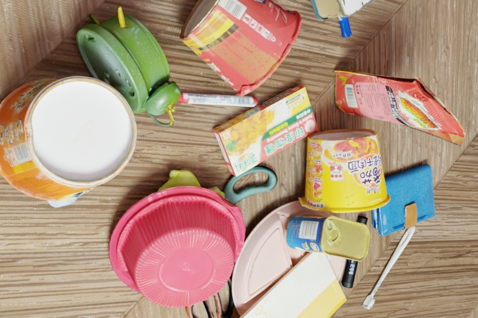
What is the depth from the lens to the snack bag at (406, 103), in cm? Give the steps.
Opposite edges: (334, 93), (464, 130)
True size across the line of sight ≈ 20.2 cm
Apparent size = √((464 - 334)² + (130 - 93)²) = 135 px
Focal length ≈ 560 px
Distance = focal length · true size / apparent size = 560 · 20.2 / 135 = 83.8 cm
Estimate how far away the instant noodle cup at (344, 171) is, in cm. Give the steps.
Opposite edges: (299, 198), (389, 198)
True size across the line of sight ≈ 14.1 cm
Apparent size = 389 - 299 = 90 px
Distance = focal length · true size / apparent size = 560 · 14.1 / 90 = 87.7 cm
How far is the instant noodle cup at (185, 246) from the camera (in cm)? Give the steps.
Opposite edges: (109, 244), (243, 244)
True size across the line of sight ≈ 18.4 cm
Apparent size = 243 - 109 = 134 px
Distance = focal length · true size / apparent size = 560 · 18.4 / 134 = 76.9 cm
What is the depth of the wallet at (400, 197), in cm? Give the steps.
Opposite edges: (371, 211), (433, 190)
True size across the line of sight ≈ 11.9 cm
Apparent size = √((433 - 371)² + (211 - 190)²) = 65 px
Distance = focal length · true size / apparent size = 560 · 11.9 / 65 = 102.5 cm
